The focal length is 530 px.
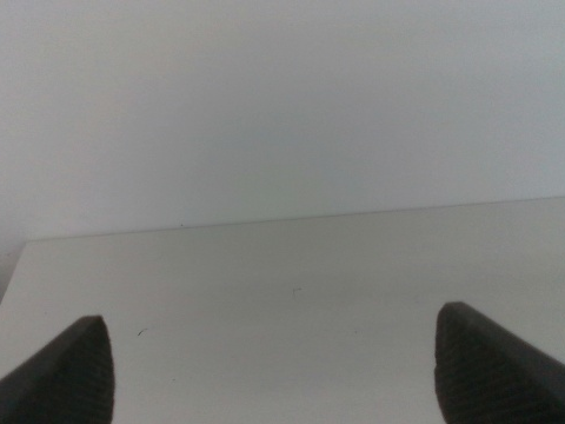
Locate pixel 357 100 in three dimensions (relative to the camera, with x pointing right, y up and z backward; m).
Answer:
(0.079, 0.118, -0.568)

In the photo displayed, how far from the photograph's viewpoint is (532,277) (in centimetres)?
55.4

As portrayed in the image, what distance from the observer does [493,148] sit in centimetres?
60.5

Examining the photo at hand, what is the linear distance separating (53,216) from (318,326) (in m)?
0.332

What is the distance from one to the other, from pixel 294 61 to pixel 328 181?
14.6 centimetres

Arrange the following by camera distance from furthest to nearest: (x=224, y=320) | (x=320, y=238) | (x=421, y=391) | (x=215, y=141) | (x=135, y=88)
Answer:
(x=320, y=238)
(x=215, y=141)
(x=135, y=88)
(x=224, y=320)
(x=421, y=391)

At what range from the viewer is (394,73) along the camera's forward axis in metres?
0.556

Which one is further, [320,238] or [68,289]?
[320,238]

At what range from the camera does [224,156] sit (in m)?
0.588

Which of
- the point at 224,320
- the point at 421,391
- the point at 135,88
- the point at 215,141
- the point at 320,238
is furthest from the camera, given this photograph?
the point at 320,238

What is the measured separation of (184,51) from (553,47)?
37.2cm

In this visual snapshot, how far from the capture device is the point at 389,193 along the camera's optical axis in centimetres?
63.2

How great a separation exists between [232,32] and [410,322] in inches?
12.86

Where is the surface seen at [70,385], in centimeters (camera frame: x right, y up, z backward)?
(-3.8, -3.1, -9.4)

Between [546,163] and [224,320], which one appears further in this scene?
[546,163]

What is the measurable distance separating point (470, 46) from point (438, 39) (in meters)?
0.034

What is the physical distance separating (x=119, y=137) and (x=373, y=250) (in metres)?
0.303

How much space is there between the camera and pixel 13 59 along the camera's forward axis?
514 millimetres

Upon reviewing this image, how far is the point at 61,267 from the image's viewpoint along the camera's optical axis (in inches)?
22.94

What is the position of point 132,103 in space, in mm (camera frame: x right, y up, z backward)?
(-155, 113, -548)

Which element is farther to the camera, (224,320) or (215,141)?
(215,141)

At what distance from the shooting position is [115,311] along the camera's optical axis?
522 millimetres

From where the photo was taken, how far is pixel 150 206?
61.4cm
